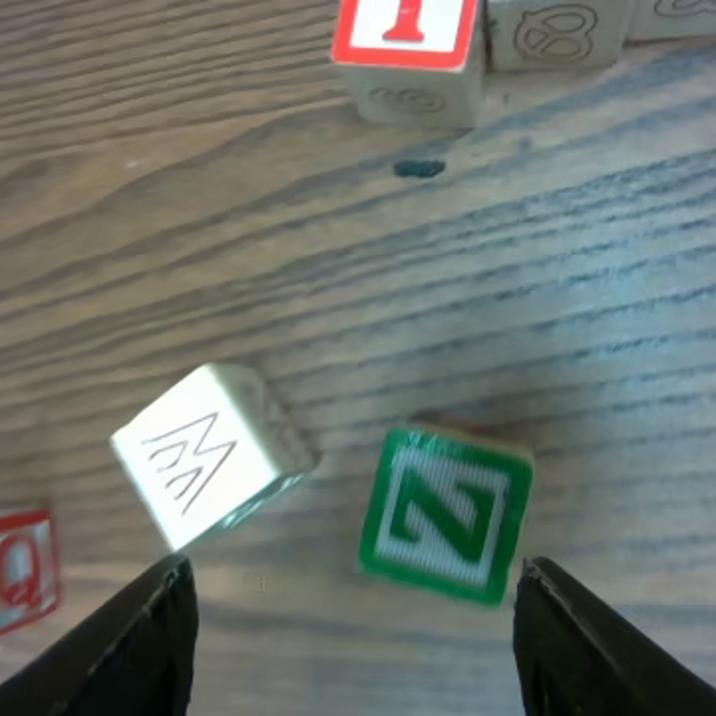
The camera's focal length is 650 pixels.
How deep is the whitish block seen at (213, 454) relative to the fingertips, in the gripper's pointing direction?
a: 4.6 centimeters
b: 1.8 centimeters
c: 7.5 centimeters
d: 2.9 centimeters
a

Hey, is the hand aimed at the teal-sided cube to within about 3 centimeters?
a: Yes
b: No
a

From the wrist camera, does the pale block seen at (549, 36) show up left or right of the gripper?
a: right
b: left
a

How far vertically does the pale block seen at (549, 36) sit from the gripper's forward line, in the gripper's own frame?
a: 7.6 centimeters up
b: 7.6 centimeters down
a

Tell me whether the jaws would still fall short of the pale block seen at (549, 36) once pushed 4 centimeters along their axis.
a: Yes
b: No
a

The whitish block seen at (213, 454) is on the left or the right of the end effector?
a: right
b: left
b

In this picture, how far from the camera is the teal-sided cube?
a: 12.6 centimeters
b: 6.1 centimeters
a

